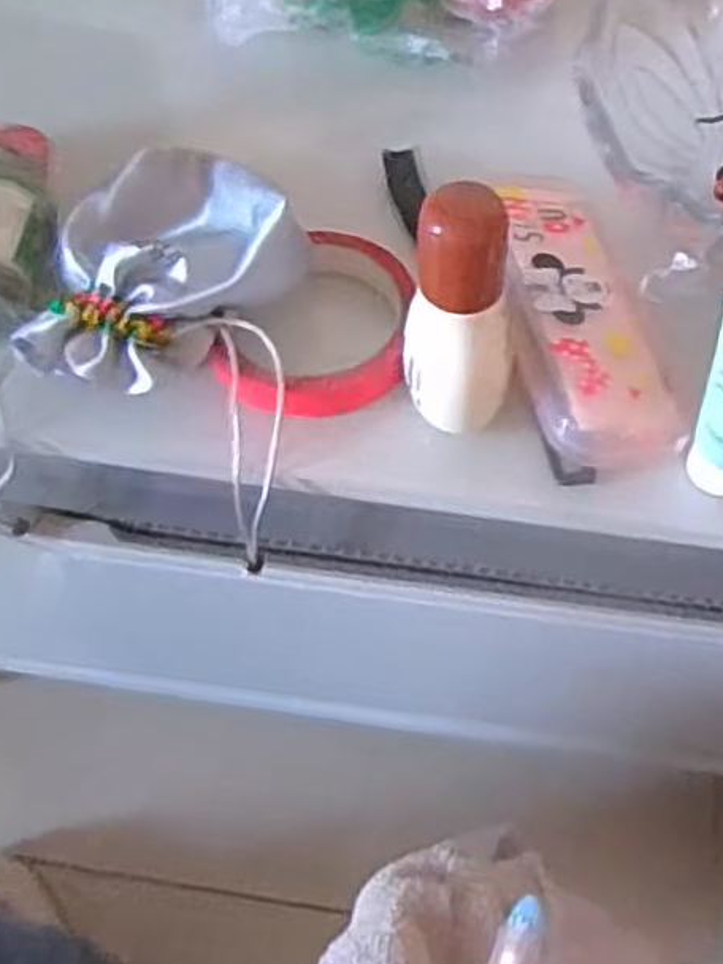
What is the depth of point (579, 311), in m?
0.443
